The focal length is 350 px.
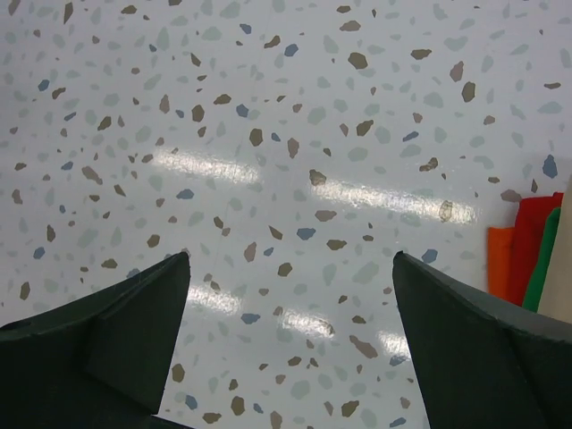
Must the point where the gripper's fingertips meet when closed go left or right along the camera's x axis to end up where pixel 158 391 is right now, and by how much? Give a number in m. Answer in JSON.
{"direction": "left", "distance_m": 0.043}

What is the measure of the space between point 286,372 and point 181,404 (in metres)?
0.116

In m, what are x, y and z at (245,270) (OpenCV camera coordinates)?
(-0.049, 0.051, 0.359)

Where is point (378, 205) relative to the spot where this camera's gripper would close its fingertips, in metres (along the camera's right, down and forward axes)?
(0.085, -0.033, 0.195)

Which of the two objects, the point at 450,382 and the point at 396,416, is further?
the point at 396,416

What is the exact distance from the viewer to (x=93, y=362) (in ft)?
0.256

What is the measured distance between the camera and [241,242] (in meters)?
0.361

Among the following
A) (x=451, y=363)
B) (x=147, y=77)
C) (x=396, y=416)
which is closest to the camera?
(x=451, y=363)

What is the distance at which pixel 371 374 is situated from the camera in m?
0.335

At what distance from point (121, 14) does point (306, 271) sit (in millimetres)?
357

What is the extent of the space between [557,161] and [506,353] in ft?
1.096

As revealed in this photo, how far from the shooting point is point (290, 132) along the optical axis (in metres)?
0.361

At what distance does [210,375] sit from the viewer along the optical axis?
0.357 meters

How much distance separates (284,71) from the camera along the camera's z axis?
366 mm

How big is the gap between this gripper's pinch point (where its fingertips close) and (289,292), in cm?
20.9

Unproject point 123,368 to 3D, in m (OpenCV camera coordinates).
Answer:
(-0.045, 0.039, 0.092)

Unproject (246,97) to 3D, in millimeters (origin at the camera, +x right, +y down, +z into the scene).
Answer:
(-50, -129, 370)

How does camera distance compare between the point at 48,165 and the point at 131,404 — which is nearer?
the point at 131,404

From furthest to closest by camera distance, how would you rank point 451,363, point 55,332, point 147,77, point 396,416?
point 147,77, point 396,416, point 451,363, point 55,332

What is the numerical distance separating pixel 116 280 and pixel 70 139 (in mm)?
170

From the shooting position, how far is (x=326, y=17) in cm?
36.4

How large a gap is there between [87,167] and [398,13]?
37.2 centimetres

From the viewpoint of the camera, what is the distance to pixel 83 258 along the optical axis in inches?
15.18

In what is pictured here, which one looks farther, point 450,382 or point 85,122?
point 85,122

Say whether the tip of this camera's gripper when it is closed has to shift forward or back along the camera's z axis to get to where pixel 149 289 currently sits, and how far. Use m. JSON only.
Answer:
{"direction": "back", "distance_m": 0.042}

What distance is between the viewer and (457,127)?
33.8 cm

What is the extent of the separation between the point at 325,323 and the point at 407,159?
0.179m
